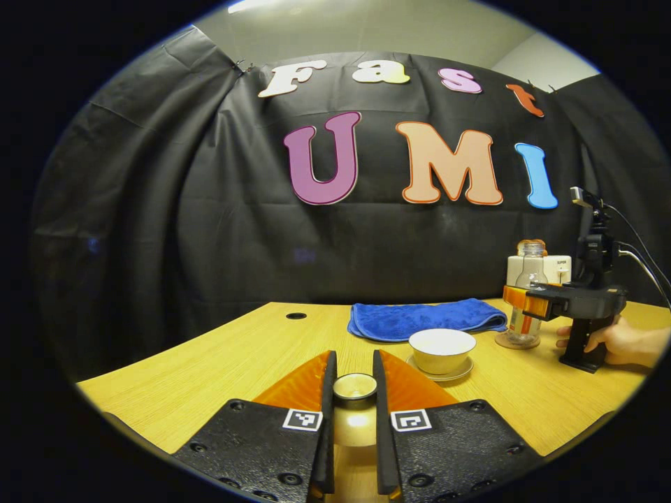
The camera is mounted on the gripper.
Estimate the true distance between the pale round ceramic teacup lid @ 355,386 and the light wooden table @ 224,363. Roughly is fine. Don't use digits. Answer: Ten inches.
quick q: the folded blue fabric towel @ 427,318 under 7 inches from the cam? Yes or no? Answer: No.
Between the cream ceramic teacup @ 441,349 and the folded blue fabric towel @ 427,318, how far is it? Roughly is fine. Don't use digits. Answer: Eight inches.
